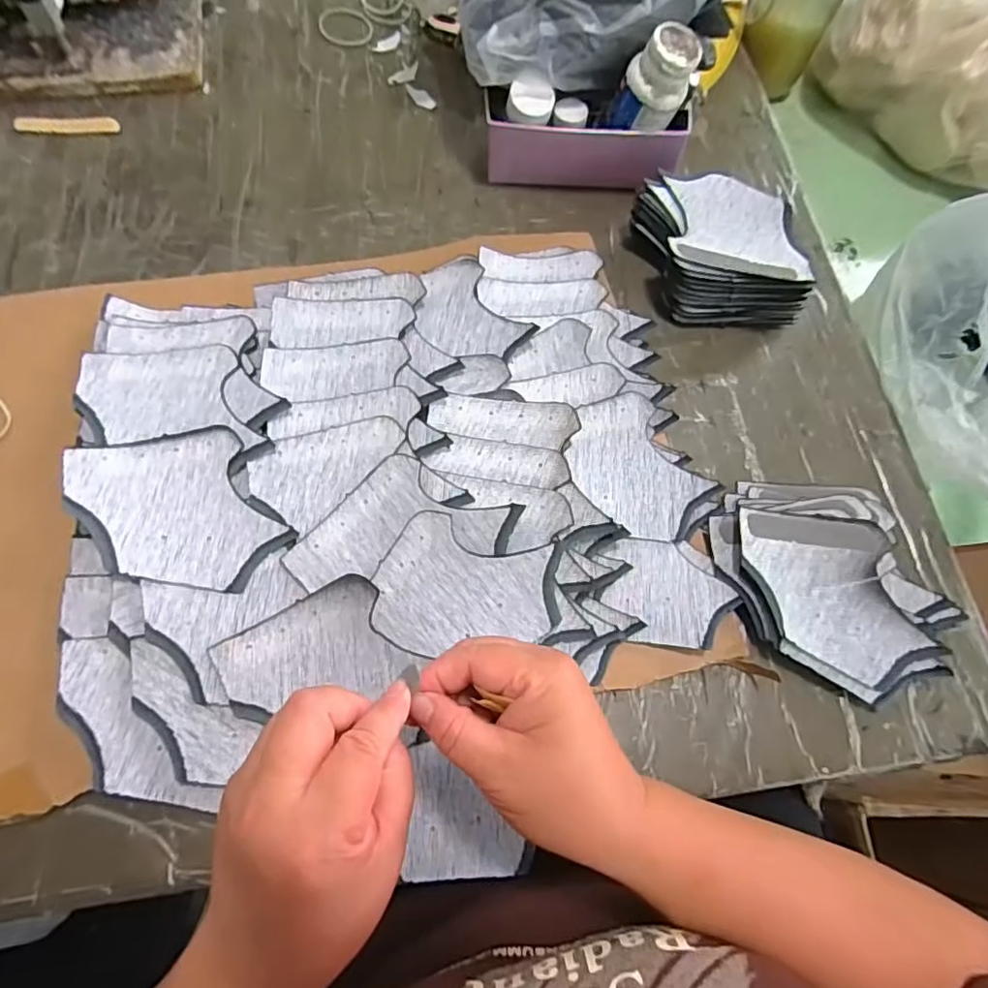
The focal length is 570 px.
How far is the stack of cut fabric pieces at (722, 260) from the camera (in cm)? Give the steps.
Opposite edges: (644, 184), (797, 317)
Actual size: about 16.6 cm
Size in the image = sqrt((797 - 644)^2 + (317 - 184)^2) = 203 px
Depth = focal length * actual size / size in the image = 570 * 16.6 / 203 = 46.6 cm
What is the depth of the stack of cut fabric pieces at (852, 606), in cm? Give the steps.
Opposite edges: (740, 482), (895, 689)
Actual size: about 17.5 cm
Size in the image = sqrt((895 - 740)^2 + (689 - 482)^2) = 259 px
Depth = focal length * actual size / size in the image = 570 * 17.5 / 259 = 38.5 cm
